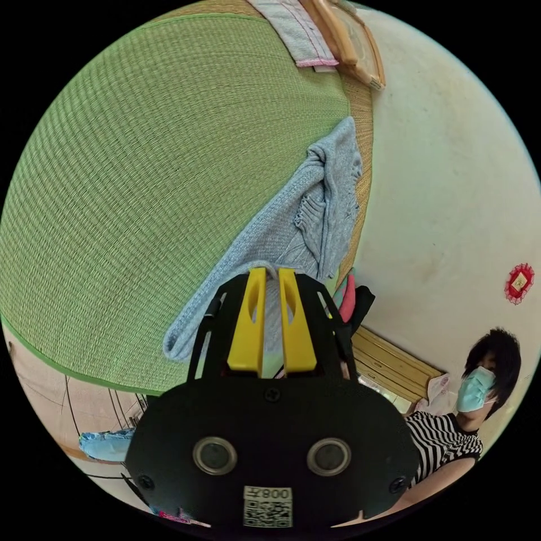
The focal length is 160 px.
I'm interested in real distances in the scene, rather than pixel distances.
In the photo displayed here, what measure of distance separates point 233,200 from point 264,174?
4.8 centimetres

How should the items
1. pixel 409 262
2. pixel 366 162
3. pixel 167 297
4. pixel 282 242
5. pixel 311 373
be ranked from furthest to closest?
pixel 409 262
pixel 366 162
pixel 282 242
pixel 167 297
pixel 311 373

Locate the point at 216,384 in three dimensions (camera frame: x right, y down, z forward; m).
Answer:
(-0.021, 0.041, 0.049)

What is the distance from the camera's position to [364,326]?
124.8cm

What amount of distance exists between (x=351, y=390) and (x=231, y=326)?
63 mm

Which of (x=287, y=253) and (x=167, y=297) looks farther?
(x=287, y=253)

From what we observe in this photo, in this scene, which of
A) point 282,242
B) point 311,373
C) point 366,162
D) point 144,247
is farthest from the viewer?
point 366,162

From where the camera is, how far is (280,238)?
0.715 ft

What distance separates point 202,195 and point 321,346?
140 millimetres

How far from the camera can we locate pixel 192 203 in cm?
11.4

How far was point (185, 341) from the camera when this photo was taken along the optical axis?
0.15m

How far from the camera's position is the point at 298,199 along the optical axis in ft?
0.67

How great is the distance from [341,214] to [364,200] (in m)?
0.27

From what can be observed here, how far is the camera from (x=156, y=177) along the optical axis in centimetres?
8.1

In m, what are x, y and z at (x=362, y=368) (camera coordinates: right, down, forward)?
(0.723, 0.742, 1.033)

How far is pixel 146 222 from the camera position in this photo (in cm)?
9.2

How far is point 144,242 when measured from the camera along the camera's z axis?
0.316 ft

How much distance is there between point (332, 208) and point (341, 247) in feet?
0.73

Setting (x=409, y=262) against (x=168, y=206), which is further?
(x=409, y=262)

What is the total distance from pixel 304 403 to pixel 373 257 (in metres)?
0.81

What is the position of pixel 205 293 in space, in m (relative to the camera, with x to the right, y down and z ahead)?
(-0.070, 0.018, 0.158)

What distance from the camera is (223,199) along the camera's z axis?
13.4 centimetres

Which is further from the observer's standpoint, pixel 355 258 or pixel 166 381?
pixel 355 258
